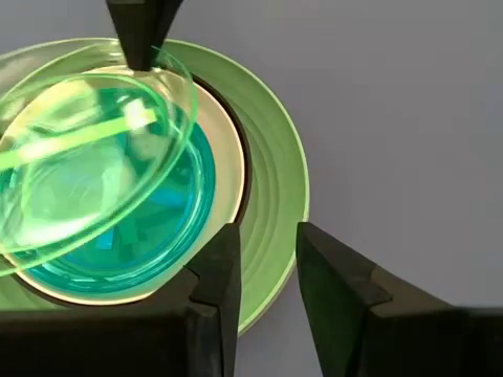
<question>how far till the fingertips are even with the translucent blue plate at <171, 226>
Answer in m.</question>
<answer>0.134 metres</answer>
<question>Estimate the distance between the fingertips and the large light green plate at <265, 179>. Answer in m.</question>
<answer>0.160 metres</answer>
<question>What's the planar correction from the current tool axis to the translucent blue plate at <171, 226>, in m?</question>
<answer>Left 0.059 metres, then down 0.062 metres</answer>
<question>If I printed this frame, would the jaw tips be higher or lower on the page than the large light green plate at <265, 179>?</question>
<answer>Lower</answer>
